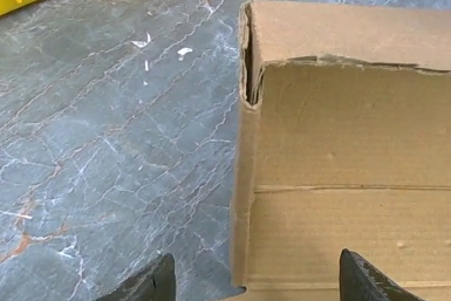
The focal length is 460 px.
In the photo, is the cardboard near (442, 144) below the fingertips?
No.
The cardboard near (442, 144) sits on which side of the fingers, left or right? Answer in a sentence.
Relative to the end effector, the cardboard near (442, 144) falls on the right.
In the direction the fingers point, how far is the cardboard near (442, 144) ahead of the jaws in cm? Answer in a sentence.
Along the gripper's pointing direction, the cardboard near (442, 144) lies ahead of the fingertips by 6.2 cm.
